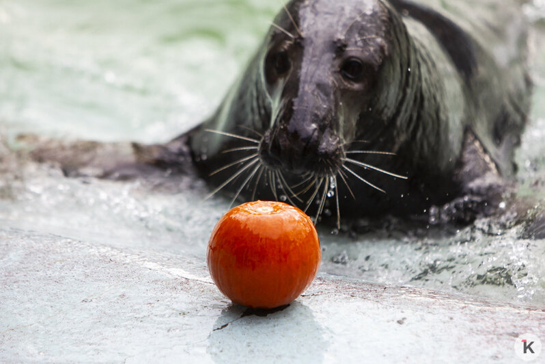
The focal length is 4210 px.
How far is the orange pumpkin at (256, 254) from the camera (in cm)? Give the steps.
Edges: (206, 255), (320, 254)
Real size: about 12.5 cm
Size in the image = sqrt((320 - 206)^2 + (255 - 254)^2) = 114 px
Distance = focal length * real size / size in the image = 4210 * 12.5 / 114 = 461.6 cm
